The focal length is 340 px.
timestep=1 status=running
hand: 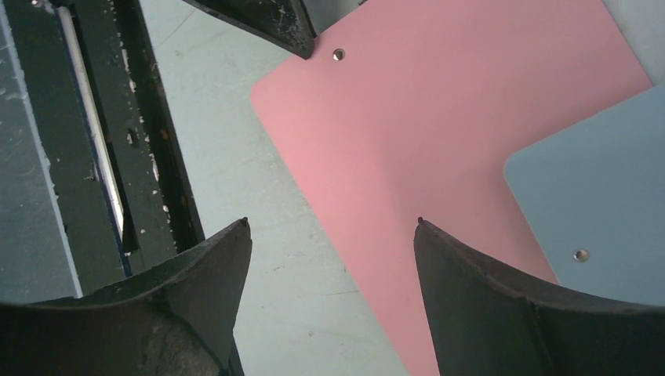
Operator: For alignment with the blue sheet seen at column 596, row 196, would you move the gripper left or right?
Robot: Right.
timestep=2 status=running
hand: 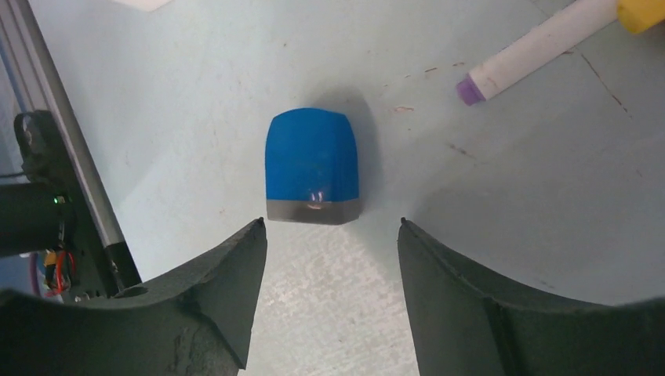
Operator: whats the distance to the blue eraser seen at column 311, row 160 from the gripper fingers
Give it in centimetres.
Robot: 3.0 cm.
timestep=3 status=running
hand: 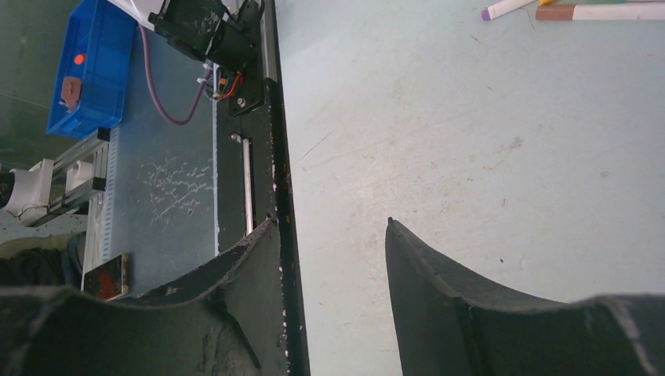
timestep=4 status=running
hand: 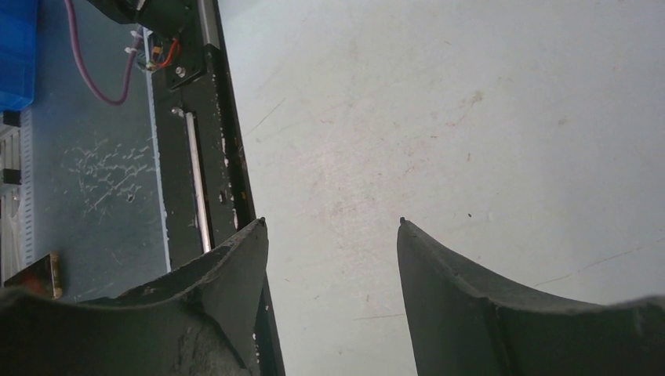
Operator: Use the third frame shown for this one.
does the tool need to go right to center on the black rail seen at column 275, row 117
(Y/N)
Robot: N.
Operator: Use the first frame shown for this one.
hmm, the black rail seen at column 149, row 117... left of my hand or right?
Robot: Left.
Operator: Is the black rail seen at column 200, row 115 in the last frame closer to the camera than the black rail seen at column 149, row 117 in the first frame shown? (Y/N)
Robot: N.
